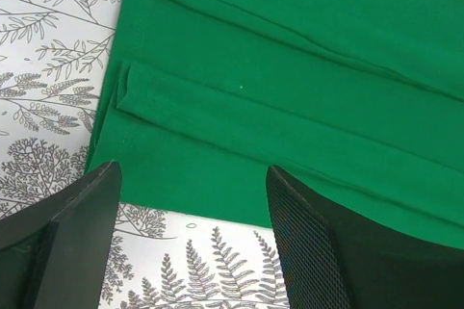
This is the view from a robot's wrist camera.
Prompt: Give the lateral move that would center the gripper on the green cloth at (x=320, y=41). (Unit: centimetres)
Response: 8.8 cm to the right, approximately.

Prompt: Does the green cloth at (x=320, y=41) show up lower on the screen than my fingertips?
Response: No.

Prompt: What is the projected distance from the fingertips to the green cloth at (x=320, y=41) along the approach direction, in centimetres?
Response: Roughly 13.1 cm ahead of the tips.

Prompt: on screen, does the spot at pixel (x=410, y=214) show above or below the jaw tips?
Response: In the camera image, the spot at pixel (x=410, y=214) is below the jaw tips.

